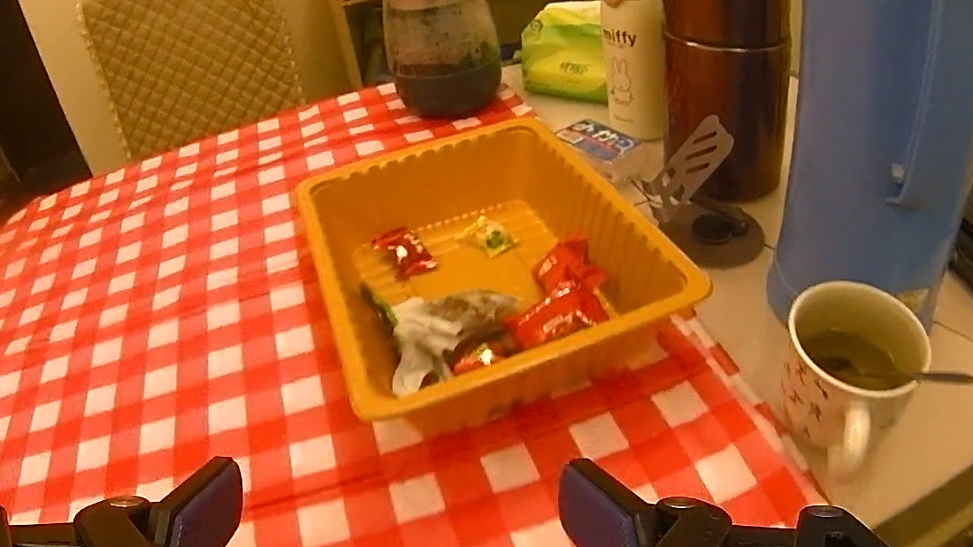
Let's figure out how wide the orange plastic tray @ (x=517, y=176) is.
A: 215 mm
B: 47 mm
C: 101 mm
A

I need the actual distance from the orange plastic tray @ (x=517, y=176) to the candy @ (x=400, y=244), not the on-screen one.
A: 122 mm
B: 256 mm
C: 177 mm
D: 370 mm
A

